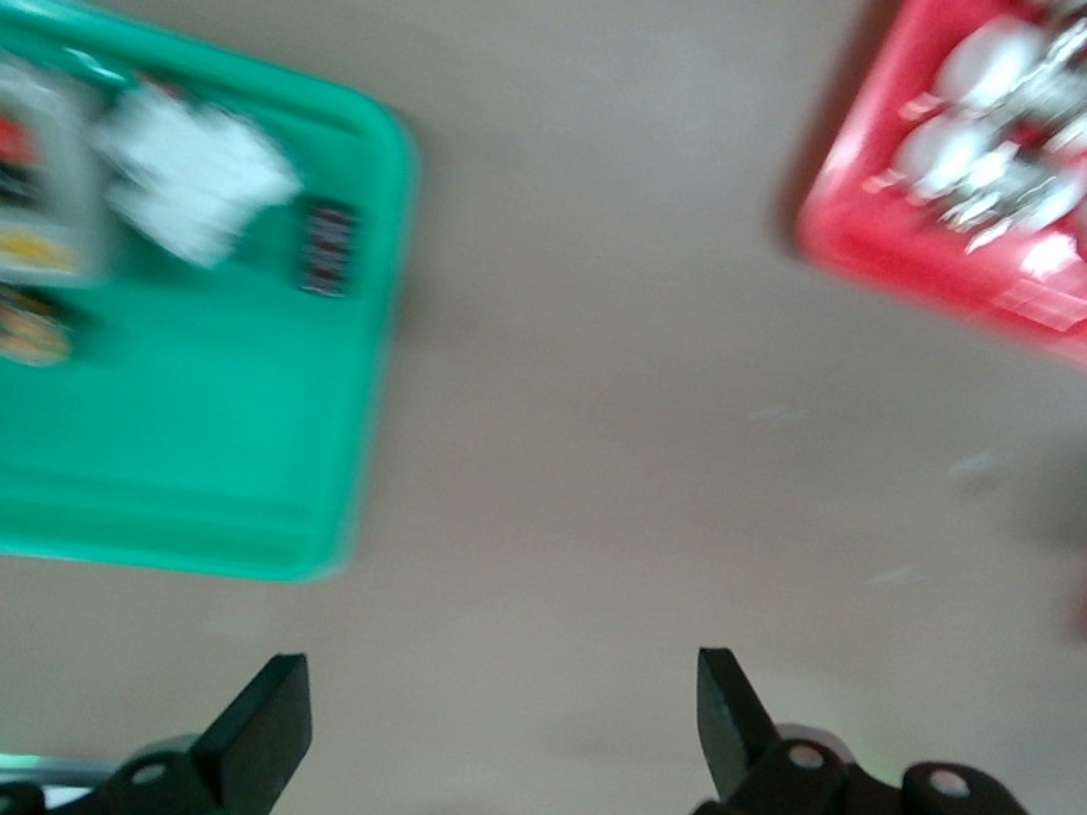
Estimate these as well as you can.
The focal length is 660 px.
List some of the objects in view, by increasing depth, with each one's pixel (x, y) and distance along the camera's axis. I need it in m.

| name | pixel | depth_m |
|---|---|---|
| white crumpled cloth | [194, 179] | 0.339 |
| green plastic tray | [221, 421] | 0.439 |
| red plastic tray | [1033, 289] | 0.475 |

